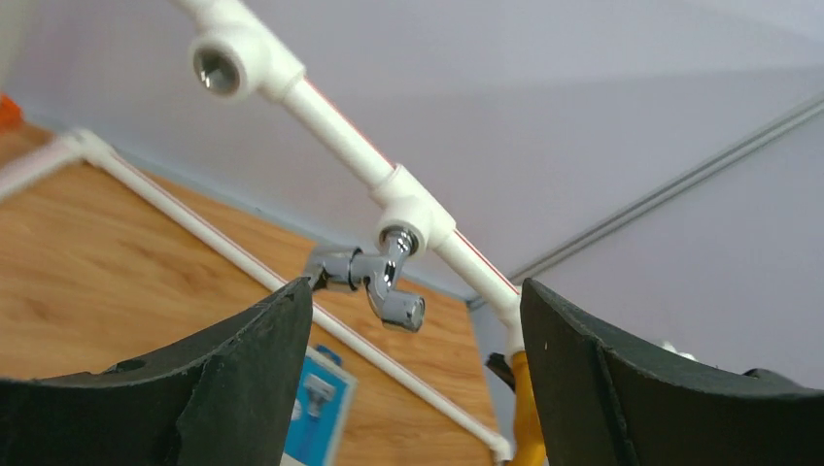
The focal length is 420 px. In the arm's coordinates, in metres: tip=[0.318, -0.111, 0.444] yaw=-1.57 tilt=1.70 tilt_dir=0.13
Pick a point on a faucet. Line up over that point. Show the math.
Faucet: pixel (344, 269)
Spot straight below the gripper: below the picture
Offset right in the picture ~ 0.020 m
Offset up in the picture ~ 0.079 m
Picture right, in the arm's axes = (cos(yaw), sin(yaw)) = (cos(-1.57), sin(-1.57)) = (0.001, -1.000)
Picture up, in the arm's axes = (-sin(yaw), cos(yaw)) = (1.000, 0.001)
Move = offset right * picture right + offset up * picture up = 0.020 * (0.001, -1.000) + 0.079 * (1.000, 0.001) = (0.079, -0.020) m
Target = tip + move = (0.318, -0.111) + (0.079, -0.020) = (0.397, -0.131) m
Length of the move = sqrt(0.079**2 + (-0.020)**2) = 0.081 m
Lined up before moving (within 0.02 m)? 0.081 >= 0.02, so no
